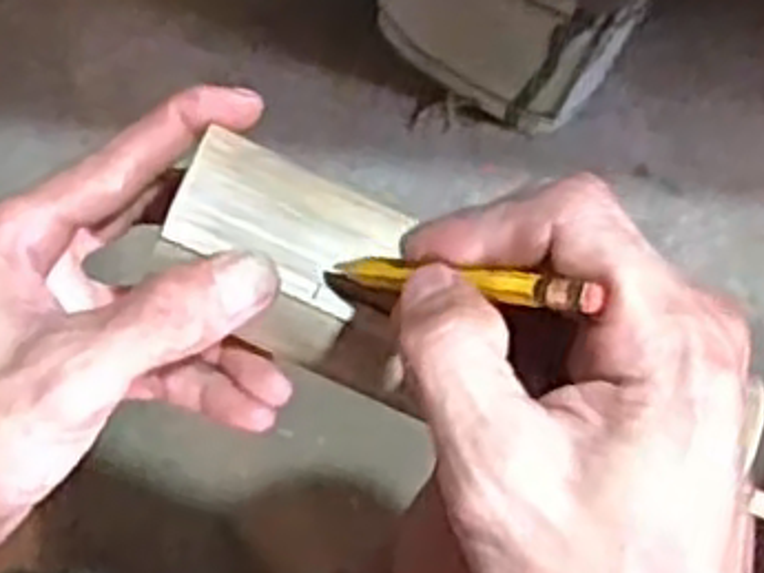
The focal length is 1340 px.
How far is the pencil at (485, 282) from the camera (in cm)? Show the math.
Edge pixels: (333, 267), (605, 298)
True size parallel to the image plane: about 6.8 cm
Size in the image = sqrt((605 - 333)^2 + (298 - 267)^2) = 274 px
Distance = focal length * true size / size in the image = 1340 * 6.8 / 274 = 33.3 cm
